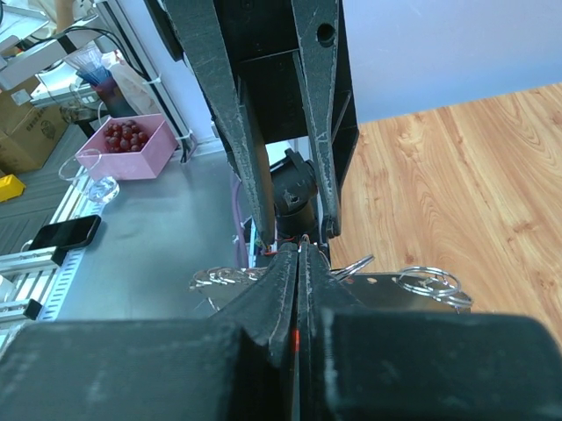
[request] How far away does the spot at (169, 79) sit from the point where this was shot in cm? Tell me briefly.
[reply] 76.5 centimeters.
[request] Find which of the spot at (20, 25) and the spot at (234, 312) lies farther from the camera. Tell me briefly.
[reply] That's the spot at (20, 25).
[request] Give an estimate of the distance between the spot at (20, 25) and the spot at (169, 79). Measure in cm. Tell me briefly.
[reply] It's about 31.4 centimeters.
